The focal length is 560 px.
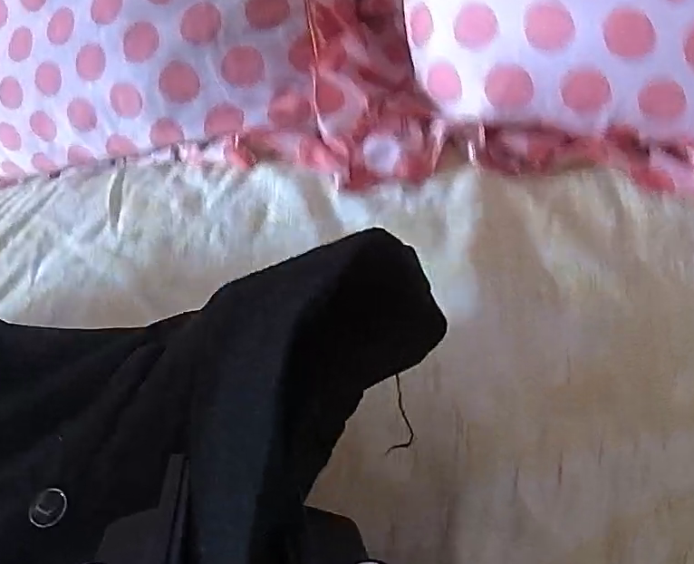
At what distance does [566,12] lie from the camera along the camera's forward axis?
0.258 metres

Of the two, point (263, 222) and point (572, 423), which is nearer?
point (572, 423)

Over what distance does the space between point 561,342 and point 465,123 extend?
15.4 centimetres

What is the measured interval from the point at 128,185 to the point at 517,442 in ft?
1.023

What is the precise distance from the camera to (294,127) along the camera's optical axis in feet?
1.124

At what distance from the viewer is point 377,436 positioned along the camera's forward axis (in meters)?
0.194

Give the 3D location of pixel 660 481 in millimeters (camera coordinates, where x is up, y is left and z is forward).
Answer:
(-63, -111, 161)

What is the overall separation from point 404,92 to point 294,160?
0.294 feet

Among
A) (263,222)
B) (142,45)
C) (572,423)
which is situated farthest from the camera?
(142,45)

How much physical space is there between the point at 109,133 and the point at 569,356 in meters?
0.346

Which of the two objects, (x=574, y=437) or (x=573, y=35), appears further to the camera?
(x=573, y=35)

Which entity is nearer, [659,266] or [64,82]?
[659,266]

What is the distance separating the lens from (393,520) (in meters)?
0.169

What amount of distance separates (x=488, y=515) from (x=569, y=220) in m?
0.159

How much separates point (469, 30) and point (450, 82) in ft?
0.117

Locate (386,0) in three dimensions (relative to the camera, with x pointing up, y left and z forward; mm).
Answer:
(196, -36, 358)

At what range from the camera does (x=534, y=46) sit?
0.279 metres

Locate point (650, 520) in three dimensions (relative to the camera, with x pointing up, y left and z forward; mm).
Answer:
(-73, -104, 152)

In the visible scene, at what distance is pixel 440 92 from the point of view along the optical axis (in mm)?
331

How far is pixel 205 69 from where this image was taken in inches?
13.70

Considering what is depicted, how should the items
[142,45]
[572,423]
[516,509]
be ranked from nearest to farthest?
[516,509] < [572,423] < [142,45]

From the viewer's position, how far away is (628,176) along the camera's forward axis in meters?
0.289

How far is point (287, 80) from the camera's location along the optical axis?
0.349 meters
